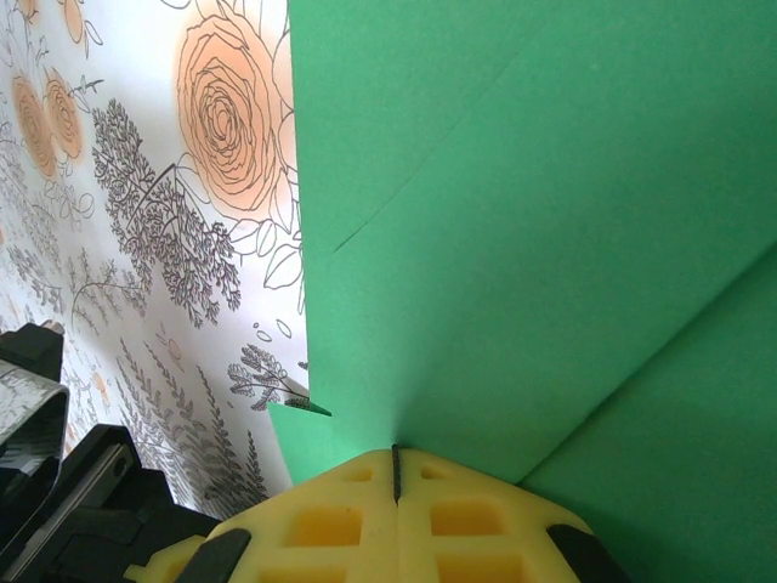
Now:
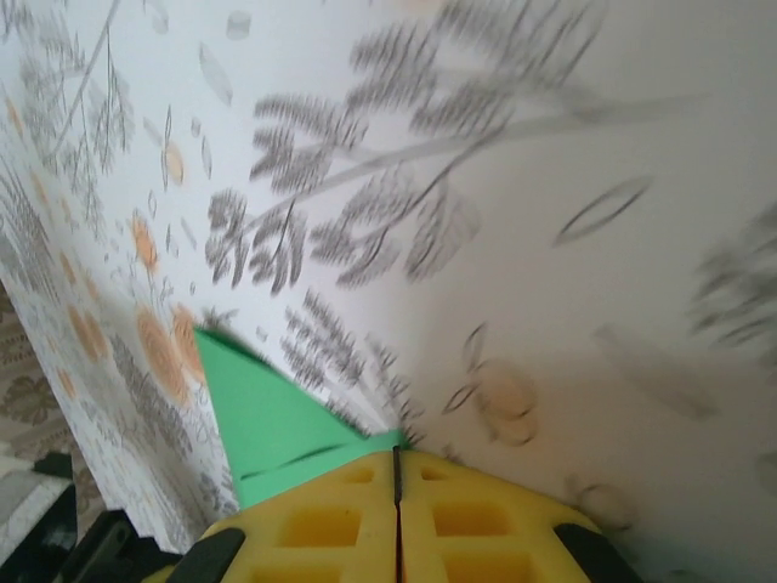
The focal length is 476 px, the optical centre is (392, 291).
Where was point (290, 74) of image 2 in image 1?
out of view
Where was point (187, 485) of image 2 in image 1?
[198, 367]
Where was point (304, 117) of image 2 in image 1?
out of view
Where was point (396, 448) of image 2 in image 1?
on the gripper
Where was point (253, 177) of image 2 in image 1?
out of view
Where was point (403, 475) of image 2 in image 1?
on the gripper
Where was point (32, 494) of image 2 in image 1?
out of view
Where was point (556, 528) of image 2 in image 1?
on the gripper
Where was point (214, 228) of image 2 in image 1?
out of view
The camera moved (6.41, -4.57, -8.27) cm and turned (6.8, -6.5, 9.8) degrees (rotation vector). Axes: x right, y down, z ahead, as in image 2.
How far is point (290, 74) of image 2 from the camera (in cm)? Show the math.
Same point in image 1: out of view, so can't triangulate
Depth ≈ 7.8 cm
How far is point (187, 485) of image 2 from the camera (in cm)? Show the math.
Same point in image 1: (198, 367)
Lens distortion: small
Without the rotation = (198, 367) rotated by (-6.8, 6.5, -9.8) degrees = (274, 450)
Disparity in x = 274 - 187 = 87 px
Pixels from centre = 274 - 392 = -118 px
Depth = (focal length × move right - pixels from centre × move ahead) / disparity = (476 × 6.41 - (-118) × (-8.27)) / 87 = (3051.16 - 975.86) / 87 = 2075.3 / 87 = 23.9 cm
